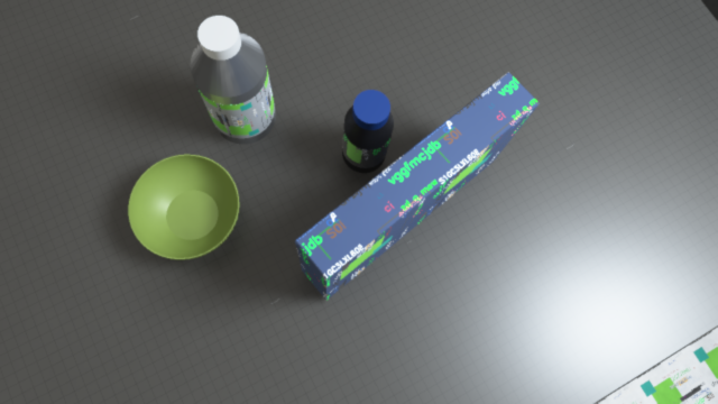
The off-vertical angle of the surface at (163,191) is 47°.
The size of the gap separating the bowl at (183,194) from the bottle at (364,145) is 10 centimetres.
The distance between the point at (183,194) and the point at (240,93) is 13 centimetres.
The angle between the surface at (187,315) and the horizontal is 0°.
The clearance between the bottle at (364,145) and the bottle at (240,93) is 7 centimetres.
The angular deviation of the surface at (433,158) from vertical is 90°.
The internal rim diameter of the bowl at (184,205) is 9 centimetres.
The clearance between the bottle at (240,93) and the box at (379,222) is 13 centimetres.
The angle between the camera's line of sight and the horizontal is 73°.
